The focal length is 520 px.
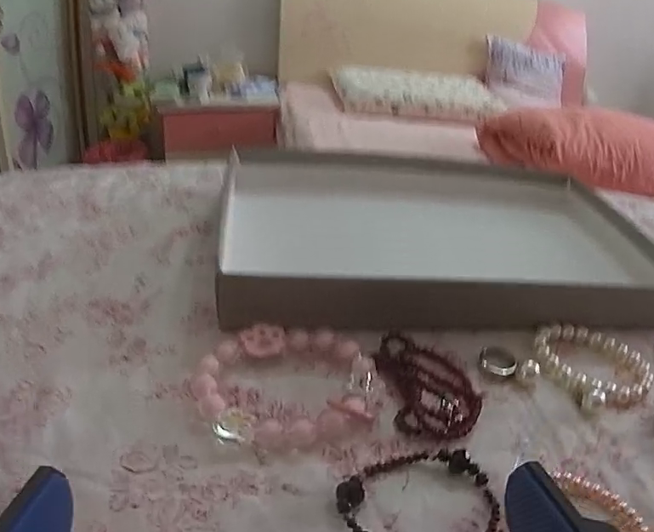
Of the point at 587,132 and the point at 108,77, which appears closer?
the point at 587,132

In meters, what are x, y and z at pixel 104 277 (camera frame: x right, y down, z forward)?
(-0.140, 0.005, 0.309)

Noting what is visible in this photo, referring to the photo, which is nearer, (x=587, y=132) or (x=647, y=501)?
(x=647, y=501)

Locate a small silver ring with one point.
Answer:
[498,363]

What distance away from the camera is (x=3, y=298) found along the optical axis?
0.919 feet

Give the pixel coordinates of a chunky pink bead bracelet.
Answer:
[277, 393]

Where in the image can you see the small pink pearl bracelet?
(613, 508)

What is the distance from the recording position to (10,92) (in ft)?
4.51

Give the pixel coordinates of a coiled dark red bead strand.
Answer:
(426,389)

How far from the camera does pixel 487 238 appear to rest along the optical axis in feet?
1.29

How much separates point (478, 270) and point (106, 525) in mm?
280

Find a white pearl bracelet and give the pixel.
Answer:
[596, 372]

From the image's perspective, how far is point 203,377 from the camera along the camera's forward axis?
0.22 meters

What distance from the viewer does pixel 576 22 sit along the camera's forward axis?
2.17 m

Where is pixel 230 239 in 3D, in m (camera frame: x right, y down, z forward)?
(-0.065, -0.019, 0.353)

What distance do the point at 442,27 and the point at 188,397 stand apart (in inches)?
90.07

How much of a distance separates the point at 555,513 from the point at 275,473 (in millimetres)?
134

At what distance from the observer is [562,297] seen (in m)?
0.28

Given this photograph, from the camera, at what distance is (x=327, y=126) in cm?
171.0

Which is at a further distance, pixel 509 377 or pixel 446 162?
pixel 446 162

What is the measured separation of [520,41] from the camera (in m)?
2.19

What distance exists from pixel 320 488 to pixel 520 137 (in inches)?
56.57
